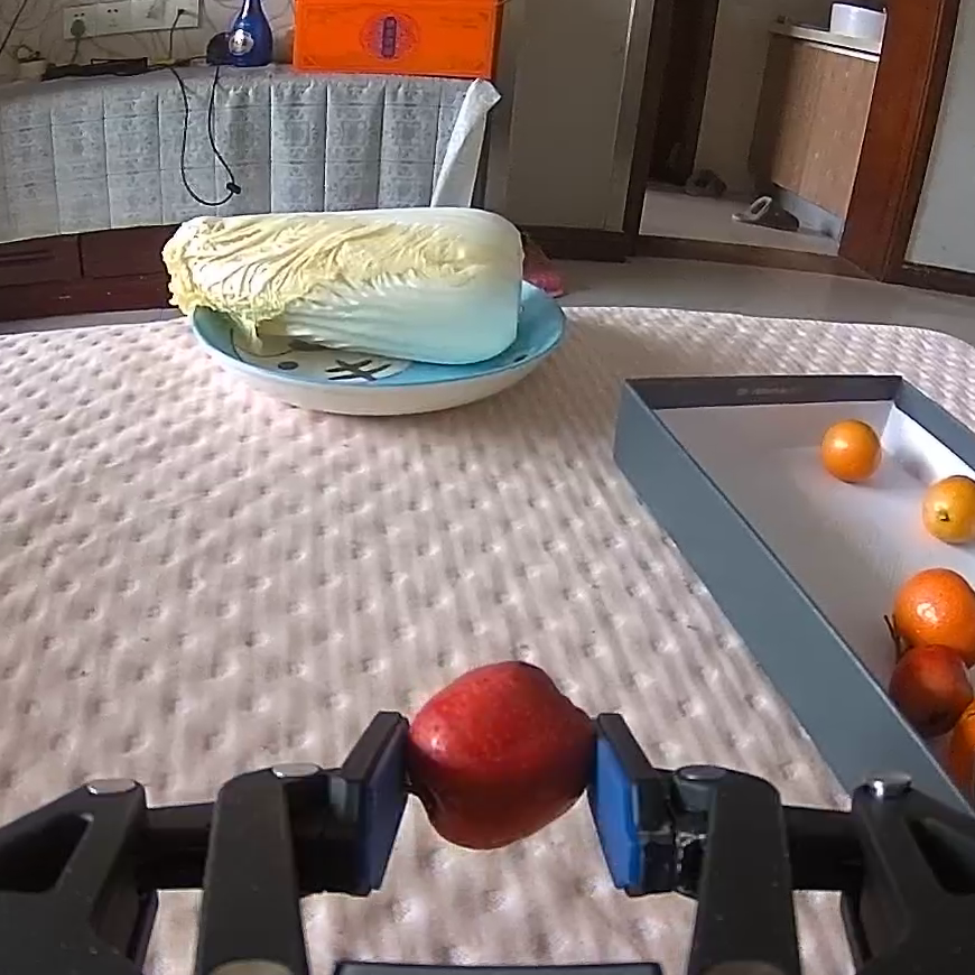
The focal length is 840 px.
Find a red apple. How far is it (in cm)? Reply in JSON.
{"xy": [499, 748], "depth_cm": 13.7}
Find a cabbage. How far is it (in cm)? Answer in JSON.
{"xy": [392, 282], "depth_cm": 40.0}
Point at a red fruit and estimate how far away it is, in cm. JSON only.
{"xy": [928, 687], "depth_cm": 24.0}
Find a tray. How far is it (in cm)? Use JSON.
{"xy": [716, 434], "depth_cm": 38.7}
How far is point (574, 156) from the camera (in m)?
2.031
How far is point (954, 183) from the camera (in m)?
2.297
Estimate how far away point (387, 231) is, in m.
0.404
